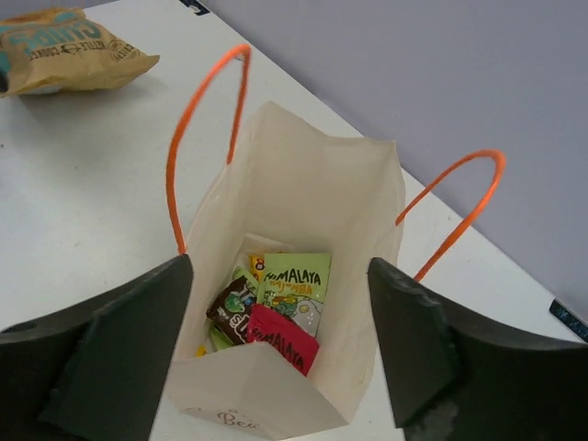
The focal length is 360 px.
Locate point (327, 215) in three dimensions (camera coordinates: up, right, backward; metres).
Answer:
(0.011, 0.034, -0.373)

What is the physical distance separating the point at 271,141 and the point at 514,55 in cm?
37.0

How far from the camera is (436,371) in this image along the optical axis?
78mm

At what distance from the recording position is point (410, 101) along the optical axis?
592 mm

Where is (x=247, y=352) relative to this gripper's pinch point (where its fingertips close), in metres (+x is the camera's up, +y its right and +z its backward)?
(-0.046, -0.017, -0.027)

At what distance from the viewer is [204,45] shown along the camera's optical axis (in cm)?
72.0

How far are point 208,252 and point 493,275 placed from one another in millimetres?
500

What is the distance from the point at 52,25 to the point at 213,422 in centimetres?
57.9

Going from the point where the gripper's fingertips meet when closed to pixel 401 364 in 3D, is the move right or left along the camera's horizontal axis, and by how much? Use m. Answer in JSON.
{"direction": "right", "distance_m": 0.037}

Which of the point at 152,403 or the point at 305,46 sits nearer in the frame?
the point at 152,403

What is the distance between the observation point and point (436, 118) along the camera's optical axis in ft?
1.884

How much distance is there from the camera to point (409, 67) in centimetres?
56.2

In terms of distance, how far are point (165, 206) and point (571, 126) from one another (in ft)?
1.810

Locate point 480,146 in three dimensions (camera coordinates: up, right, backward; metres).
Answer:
(0.122, 0.287, -0.550)

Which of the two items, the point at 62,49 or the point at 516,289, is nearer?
the point at 62,49

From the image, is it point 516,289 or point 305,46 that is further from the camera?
point 305,46

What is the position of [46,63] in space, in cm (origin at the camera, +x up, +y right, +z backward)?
(21.2, -32.4, -46.5)

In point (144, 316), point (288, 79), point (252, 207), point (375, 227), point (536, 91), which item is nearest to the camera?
point (144, 316)

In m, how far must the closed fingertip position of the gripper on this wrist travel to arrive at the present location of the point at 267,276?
0.298

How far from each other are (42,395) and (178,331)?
0.071 metres

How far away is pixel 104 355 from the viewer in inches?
3.23

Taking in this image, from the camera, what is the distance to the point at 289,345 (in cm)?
37.7

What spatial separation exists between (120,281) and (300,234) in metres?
0.233

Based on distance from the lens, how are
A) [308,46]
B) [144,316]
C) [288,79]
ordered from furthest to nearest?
[288,79]
[308,46]
[144,316]

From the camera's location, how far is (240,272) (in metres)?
0.449

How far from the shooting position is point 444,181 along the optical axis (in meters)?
0.626

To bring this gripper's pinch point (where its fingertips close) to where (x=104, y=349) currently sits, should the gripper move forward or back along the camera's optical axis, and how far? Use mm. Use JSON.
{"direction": "back", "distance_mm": 67}
